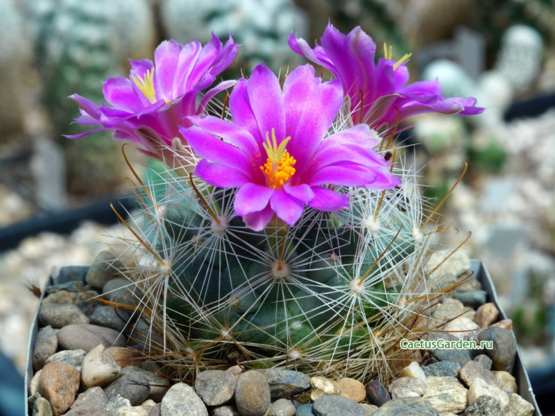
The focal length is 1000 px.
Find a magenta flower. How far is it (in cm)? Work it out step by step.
Position in the image: (286, 148)
Edges: (182, 134), (388, 165)
Apparent span = sqrt((388 - 182)**2 + (165 - 134)**2) = 208 px
Physical span ~ 2.9 cm
Depth = focal length * physical span / apparent span = 1000 * 2.9 / 208 = 13.9 cm
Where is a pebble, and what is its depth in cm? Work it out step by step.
Position in the image: (88, 337)
Edges: (57, 336), (123, 338)
Apparent span = sqrt((123 - 57)**2 + (338 - 336)**2) = 66 px
Physical span ~ 1.0 cm
Depth = focal length * physical span / apparent span = 1000 * 1.0 / 66 = 15.2 cm
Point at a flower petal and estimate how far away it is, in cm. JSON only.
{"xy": [328, 200], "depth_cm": 13.0}
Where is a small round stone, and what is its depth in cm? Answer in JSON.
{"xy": [61, 315], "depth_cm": 16.3}
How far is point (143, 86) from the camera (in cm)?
14.7
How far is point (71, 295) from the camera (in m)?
0.171
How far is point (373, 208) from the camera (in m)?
0.149
